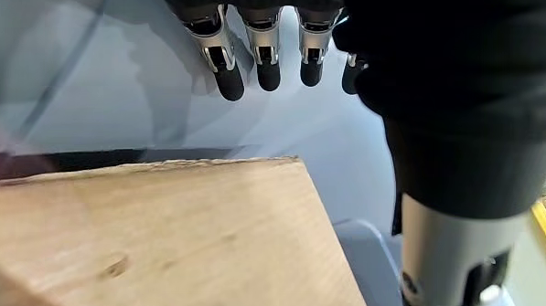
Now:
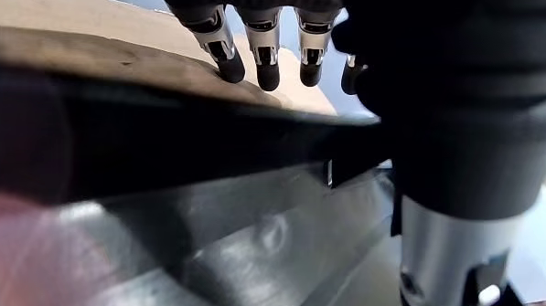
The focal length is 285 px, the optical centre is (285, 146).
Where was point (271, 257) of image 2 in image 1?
out of view
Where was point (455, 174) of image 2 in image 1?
on the gripper
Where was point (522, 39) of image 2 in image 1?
on the gripper
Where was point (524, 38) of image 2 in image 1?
on the gripper
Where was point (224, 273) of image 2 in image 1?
out of view
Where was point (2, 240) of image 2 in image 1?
out of view
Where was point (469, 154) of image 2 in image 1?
on the gripper
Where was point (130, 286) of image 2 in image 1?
out of view
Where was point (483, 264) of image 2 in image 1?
on the gripper
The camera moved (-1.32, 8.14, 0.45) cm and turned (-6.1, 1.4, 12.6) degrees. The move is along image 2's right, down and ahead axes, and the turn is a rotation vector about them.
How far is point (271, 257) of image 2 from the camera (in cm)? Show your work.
Match in image 1: out of view, so can't triangulate
Depth by eye ≈ 13.9 cm
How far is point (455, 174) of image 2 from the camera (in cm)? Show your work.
Match in image 1: it moves with the camera, so can't triangulate
Depth by eye ≈ 5.7 cm
